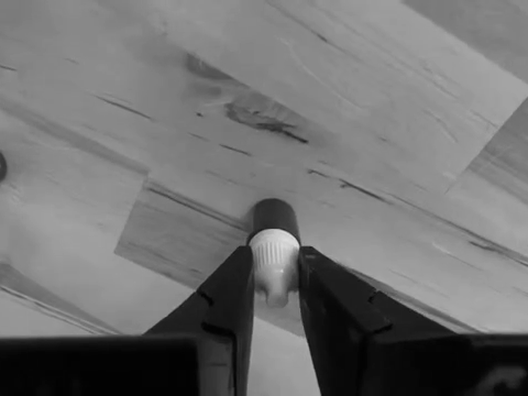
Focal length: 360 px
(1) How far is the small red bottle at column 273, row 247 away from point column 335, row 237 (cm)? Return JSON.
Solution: {"answer_cm": 4.3}
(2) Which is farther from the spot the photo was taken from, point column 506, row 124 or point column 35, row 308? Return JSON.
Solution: {"answer": "point column 35, row 308"}
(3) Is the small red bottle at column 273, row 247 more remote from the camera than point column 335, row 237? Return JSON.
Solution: {"answer": false}
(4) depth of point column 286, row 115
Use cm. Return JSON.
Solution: {"answer_cm": 12.3}
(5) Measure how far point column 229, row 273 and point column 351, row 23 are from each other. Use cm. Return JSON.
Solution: {"answer_cm": 8.4}
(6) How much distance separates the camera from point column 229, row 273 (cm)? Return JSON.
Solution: {"answer_cm": 8.4}
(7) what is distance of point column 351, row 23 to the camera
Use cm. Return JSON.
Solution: {"answer_cm": 11.1}
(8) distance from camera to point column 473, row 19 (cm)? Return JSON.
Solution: {"answer_cm": 11.1}
